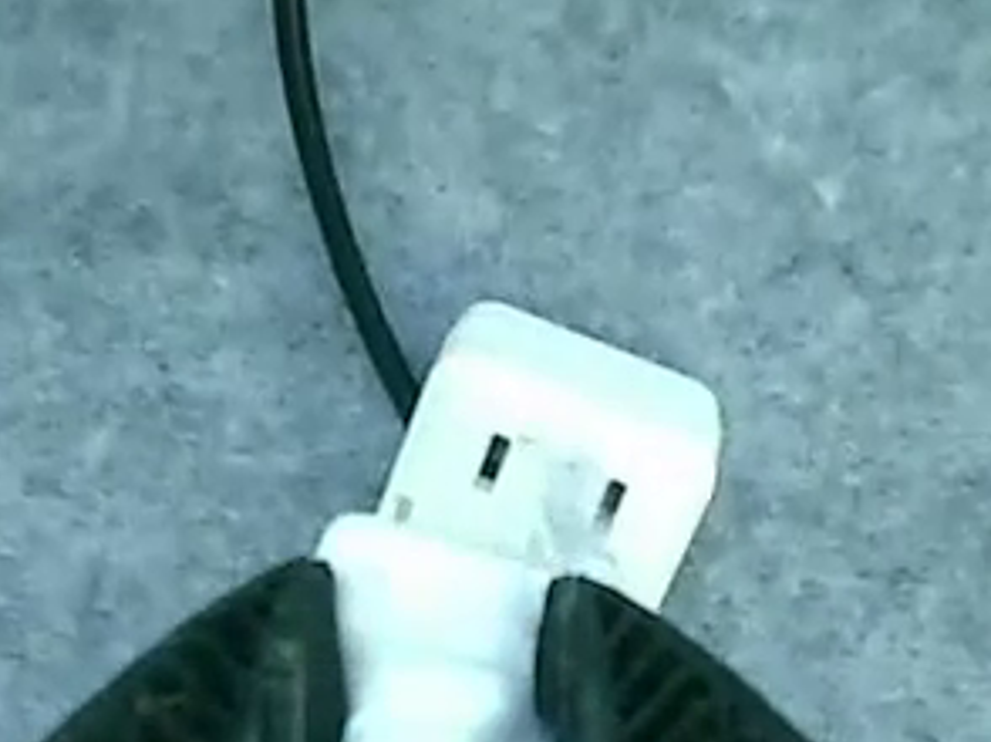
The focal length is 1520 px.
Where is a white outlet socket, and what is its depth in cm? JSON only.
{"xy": [564, 453], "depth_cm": 14.9}
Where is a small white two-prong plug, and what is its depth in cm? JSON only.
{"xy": [416, 713], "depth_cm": 12.1}
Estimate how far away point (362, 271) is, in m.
0.163
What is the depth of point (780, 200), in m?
0.159
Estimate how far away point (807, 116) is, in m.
0.156
